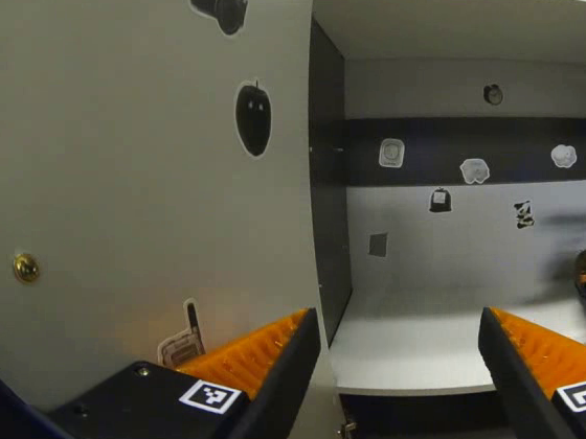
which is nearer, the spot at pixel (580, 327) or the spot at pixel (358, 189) The spot at pixel (580, 327)
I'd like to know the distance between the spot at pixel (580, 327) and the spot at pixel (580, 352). About 36.2 cm
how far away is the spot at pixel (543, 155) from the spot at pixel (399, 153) About 24.0 cm
